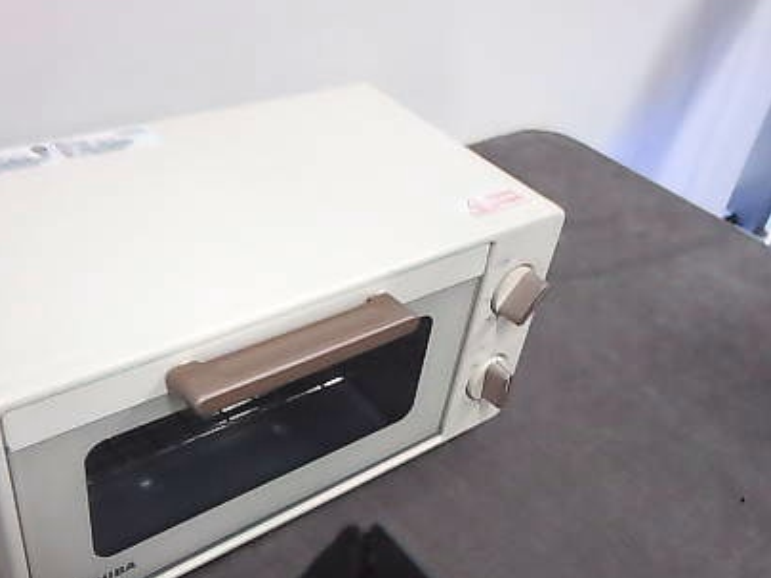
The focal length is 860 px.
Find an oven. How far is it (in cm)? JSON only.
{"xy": [214, 334], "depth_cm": 40.6}
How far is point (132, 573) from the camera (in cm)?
48.4
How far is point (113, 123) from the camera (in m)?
0.75
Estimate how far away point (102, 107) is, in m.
0.74
